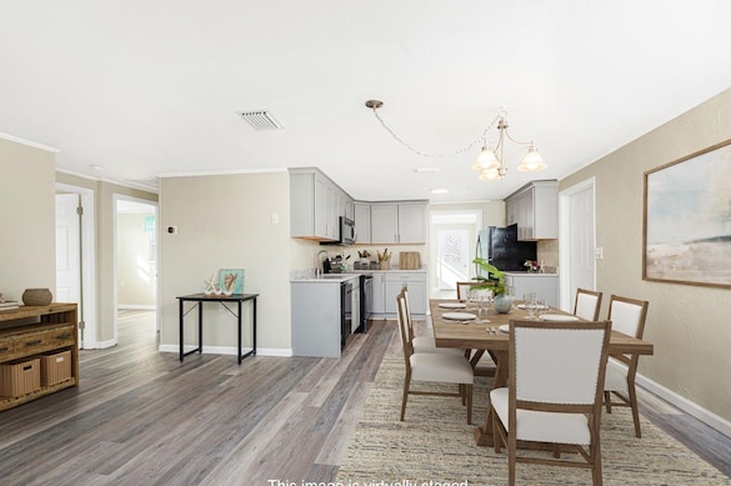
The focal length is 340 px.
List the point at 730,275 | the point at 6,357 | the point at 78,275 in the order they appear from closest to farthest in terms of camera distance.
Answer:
the point at 730,275 < the point at 6,357 < the point at 78,275

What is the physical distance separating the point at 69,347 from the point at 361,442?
9.84 feet

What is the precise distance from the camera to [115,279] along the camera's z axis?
15.4 feet

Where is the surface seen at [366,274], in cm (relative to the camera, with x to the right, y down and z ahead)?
(3, 58, 624)

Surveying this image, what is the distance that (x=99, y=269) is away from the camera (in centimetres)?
452

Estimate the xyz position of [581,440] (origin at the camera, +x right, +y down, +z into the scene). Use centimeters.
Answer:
(99, 90, 152)

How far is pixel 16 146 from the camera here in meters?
3.09

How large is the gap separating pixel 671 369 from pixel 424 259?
4.34 m

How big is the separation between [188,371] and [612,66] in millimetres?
4348

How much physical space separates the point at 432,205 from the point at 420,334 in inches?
113

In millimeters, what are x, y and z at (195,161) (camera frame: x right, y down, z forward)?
(-1913, -912, 3856)

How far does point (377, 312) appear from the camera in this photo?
21.1 ft

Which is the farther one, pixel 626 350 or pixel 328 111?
pixel 328 111

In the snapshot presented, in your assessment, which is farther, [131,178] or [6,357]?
[131,178]

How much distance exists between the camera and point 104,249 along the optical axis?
457 centimetres

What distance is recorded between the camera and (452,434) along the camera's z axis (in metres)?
2.22

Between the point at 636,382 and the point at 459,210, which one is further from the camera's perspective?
the point at 459,210

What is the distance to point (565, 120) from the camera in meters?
2.70

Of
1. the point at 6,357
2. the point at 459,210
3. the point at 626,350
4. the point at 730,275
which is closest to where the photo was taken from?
the point at 626,350

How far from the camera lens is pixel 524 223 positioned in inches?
212

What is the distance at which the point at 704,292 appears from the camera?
7.76 feet

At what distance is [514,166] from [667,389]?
2602 mm

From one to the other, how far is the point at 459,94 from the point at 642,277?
2380 millimetres
